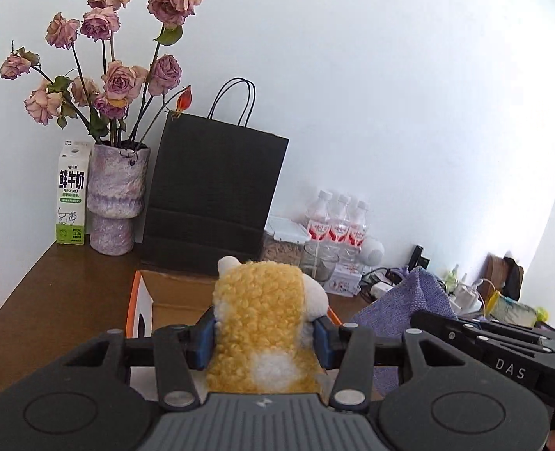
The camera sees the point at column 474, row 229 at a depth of 97 centimetres.
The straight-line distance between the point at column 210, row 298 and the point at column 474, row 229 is 103 centimetres.
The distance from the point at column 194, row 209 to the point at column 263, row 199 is 14 centimetres.
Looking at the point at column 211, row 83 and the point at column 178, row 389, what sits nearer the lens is the point at column 178, row 389.
